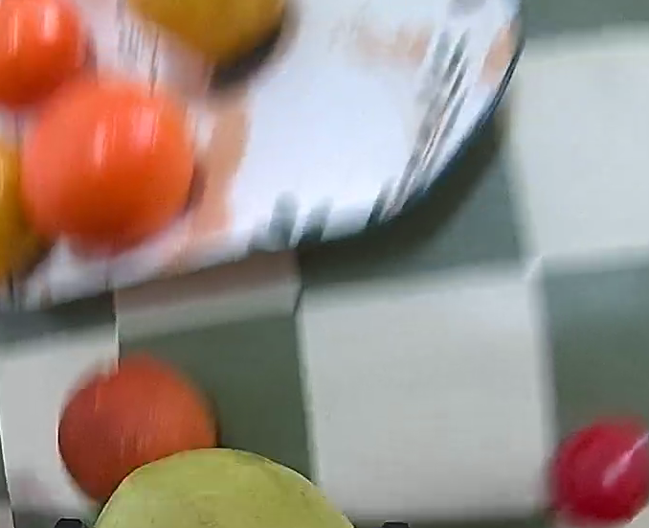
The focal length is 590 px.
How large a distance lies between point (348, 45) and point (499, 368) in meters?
0.123

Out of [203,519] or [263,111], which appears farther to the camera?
[263,111]

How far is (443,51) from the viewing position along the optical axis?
0.186m

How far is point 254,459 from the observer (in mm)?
104

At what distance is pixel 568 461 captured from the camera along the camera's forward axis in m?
0.152

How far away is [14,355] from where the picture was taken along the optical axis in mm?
249

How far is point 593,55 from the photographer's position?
185 mm

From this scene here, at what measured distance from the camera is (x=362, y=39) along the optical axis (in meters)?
0.205

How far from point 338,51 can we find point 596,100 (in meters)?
0.092

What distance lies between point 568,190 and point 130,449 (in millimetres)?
163

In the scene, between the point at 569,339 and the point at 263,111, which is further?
the point at 263,111

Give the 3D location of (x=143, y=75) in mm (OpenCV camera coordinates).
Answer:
(-74, -83, 237)

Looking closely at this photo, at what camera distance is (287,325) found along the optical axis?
0.207 m

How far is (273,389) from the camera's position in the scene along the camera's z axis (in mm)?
205

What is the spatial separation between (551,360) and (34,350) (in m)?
0.216

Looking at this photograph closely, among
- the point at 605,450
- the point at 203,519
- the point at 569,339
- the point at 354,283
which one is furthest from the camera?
the point at 354,283

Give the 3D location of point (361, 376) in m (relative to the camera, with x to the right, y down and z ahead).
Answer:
(0.013, 0.037, 0.195)

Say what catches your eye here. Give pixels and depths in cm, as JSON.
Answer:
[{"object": "plate", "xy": [389, 114], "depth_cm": 19.4}, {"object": "orange-red fruit", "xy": [135, 421], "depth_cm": 17.0}, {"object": "small red fruit", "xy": [604, 473], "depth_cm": 14.6}]
